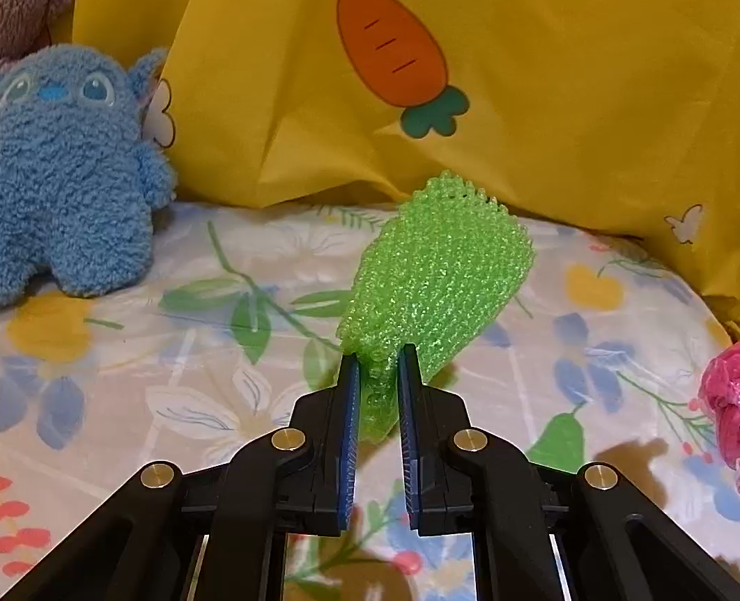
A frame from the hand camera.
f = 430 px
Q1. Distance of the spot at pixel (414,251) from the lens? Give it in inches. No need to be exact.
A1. 6 in

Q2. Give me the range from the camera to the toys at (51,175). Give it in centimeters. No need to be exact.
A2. 20 cm

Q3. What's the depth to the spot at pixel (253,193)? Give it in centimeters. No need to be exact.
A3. 31 cm

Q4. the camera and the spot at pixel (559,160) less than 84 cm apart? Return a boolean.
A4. true

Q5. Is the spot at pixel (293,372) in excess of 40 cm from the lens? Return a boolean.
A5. false

